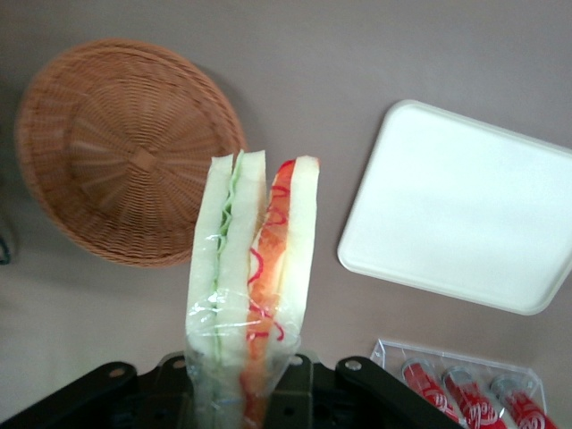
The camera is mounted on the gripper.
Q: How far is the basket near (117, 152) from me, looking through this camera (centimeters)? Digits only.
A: 48.7
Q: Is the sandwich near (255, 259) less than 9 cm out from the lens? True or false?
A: False
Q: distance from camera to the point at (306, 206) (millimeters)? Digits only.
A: 126
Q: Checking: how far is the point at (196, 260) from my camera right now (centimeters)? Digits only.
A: 11.6
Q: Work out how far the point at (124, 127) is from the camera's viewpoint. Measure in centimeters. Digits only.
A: 47.4
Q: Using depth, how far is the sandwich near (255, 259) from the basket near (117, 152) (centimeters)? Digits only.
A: 45.2
